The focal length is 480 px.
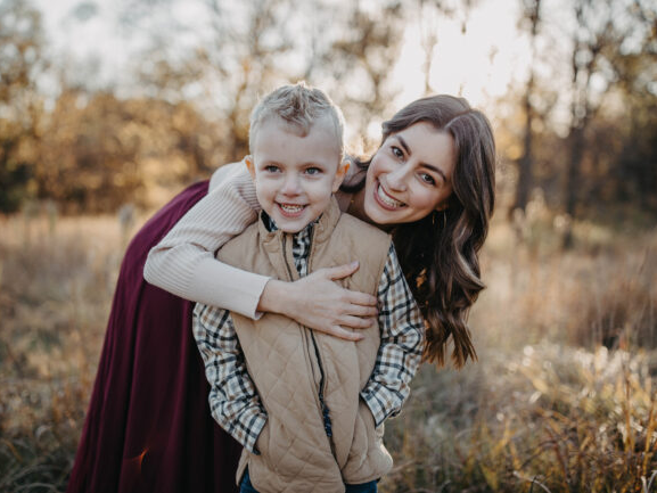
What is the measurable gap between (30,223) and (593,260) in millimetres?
9159

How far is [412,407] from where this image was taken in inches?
112

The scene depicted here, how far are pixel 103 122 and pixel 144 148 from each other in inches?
70.3

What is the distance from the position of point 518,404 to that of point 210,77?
42.7 feet

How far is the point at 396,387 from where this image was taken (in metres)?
1.50

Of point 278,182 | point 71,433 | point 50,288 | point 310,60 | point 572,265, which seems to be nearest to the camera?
point 278,182

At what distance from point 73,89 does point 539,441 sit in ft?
61.0

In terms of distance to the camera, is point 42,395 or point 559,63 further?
point 559,63

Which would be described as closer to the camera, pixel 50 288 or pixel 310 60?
pixel 50 288

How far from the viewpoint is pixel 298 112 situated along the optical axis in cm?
140

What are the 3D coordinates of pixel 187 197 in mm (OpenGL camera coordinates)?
(-611, 212, -2060)

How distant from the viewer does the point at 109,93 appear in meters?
17.2

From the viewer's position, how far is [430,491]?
7.42 feet

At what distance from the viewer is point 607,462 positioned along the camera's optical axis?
2189 millimetres

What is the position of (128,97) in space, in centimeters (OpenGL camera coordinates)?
(-682, 508, -1618)

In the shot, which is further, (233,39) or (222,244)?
(233,39)

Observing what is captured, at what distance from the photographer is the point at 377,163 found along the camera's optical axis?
1810mm

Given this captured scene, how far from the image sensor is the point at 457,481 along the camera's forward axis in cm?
236

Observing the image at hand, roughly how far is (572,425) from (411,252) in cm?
137

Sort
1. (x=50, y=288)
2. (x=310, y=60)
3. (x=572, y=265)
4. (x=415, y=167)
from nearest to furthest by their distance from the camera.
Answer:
(x=415, y=167), (x=50, y=288), (x=572, y=265), (x=310, y=60)

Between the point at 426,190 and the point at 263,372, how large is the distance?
850mm

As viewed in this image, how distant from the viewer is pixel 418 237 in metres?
2.00

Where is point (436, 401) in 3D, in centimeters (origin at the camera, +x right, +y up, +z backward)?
(71, -101, -314)
